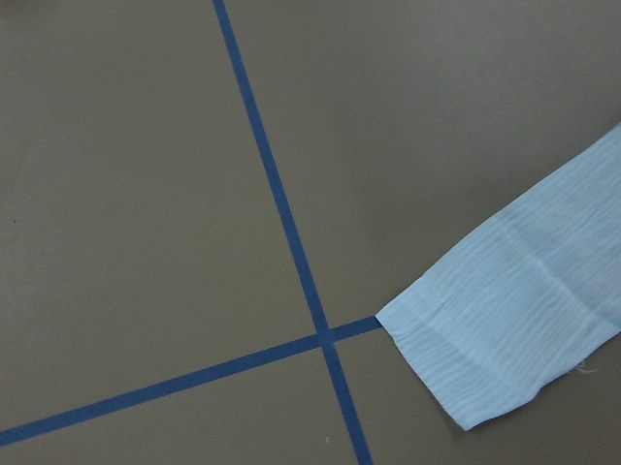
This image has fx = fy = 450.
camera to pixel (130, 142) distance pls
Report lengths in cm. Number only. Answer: 38.2
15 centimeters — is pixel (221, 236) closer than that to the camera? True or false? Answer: False
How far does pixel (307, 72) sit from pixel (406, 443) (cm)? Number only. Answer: 31.3
